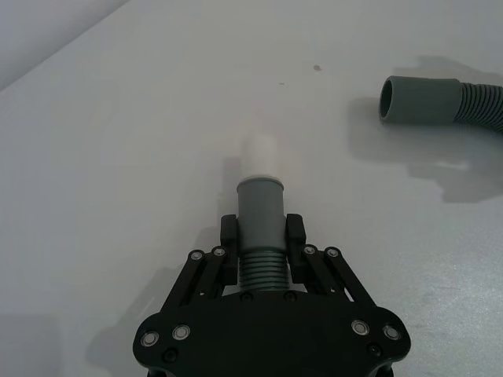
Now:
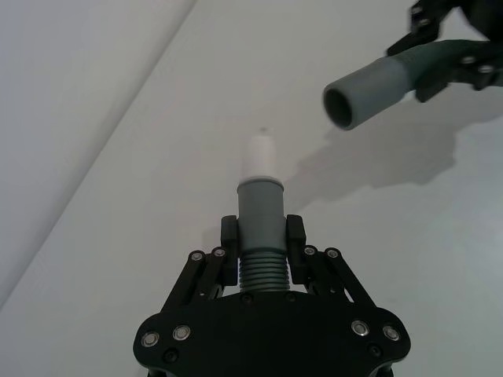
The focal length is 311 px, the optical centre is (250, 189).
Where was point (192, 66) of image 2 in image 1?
out of view
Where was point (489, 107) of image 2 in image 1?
out of view
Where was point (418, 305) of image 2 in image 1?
[438, 329]
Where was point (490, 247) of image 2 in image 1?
out of view
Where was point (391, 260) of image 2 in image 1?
[418, 267]
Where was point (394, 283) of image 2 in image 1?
[416, 295]
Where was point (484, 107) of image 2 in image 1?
out of view
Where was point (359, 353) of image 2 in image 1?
on the gripper
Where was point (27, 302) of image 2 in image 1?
out of view
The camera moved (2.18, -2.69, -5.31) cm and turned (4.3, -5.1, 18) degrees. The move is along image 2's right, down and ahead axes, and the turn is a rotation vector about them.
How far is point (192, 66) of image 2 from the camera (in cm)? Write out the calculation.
Same point in image 1: out of view, so can't triangulate
Estimated depth: about 35.0 cm
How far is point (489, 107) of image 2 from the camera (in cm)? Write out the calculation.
Same point in image 1: out of view, so can't triangulate
Estimated depth: about 27.2 cm
